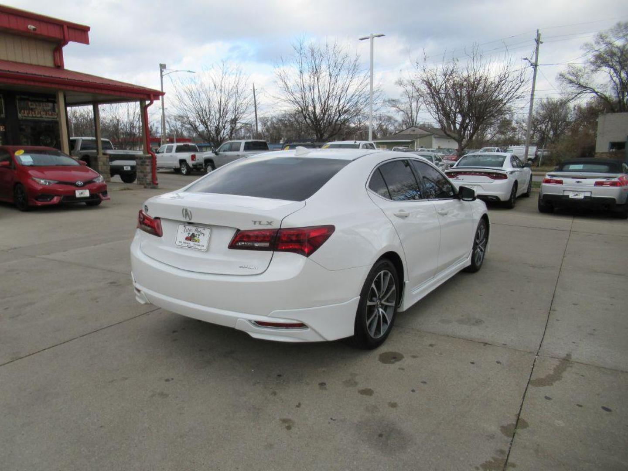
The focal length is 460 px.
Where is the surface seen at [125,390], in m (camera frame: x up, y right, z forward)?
(-1.02, -1.24, 3.04)

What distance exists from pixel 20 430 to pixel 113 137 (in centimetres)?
4398

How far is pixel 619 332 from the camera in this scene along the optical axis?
3992mm

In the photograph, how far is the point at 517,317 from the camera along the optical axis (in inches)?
170

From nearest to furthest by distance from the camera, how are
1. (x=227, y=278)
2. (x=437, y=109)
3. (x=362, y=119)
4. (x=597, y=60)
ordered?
(x=227, y=278)
(x=437, y=109)
(x=362, y=119)
(x=597, y=60)

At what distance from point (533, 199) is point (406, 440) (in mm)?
14545

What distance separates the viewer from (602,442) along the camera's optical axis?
2518mm

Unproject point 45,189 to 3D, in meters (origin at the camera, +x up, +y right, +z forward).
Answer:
(1.01, -5.86, 10.08)

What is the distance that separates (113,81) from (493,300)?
1501 centimetres

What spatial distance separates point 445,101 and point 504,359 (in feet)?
66.3

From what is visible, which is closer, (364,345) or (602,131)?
(364,345)

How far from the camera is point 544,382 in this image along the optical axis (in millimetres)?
3141

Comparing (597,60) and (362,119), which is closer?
(362,119)

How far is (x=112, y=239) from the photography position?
7.67 metres

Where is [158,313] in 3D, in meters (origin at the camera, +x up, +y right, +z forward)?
(-0.74, -1.47, 4.39)

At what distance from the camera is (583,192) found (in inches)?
420

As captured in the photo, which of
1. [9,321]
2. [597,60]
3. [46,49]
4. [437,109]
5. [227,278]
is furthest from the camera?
[597,60]

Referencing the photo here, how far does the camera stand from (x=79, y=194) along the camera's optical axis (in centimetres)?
1055

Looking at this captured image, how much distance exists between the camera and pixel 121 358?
3.48m

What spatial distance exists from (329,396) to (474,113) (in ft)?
68.0

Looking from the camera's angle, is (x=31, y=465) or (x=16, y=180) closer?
(x=31, y=465)

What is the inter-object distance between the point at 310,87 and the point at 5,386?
23921 mm

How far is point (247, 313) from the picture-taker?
298 centimetres
